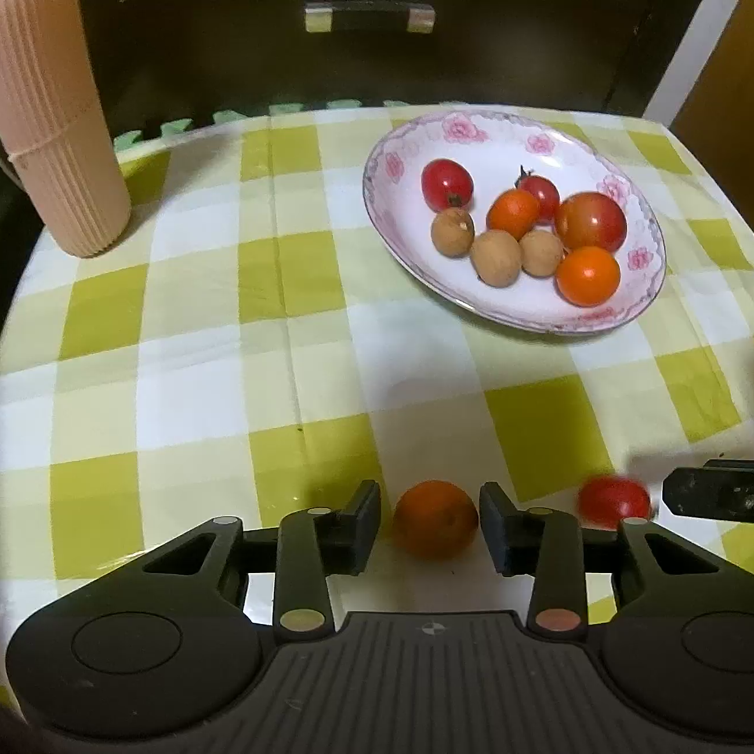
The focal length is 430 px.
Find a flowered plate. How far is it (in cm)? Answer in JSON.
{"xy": [643, 290], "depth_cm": 21.4}
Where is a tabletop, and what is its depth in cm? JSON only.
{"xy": [202, 361], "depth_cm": 18.7}
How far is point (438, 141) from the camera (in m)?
0.25
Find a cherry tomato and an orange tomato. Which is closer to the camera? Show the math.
Cherry tomato: at (612, 499), depth ≈ 16.9 cm
Orange tomato: at (437, 518), depth ≈ 14.4 cm
Comparison: 14.4 < 16.9
Closer to the camera: orange tomato
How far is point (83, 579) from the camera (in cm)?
13.2
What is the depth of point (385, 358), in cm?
20.6
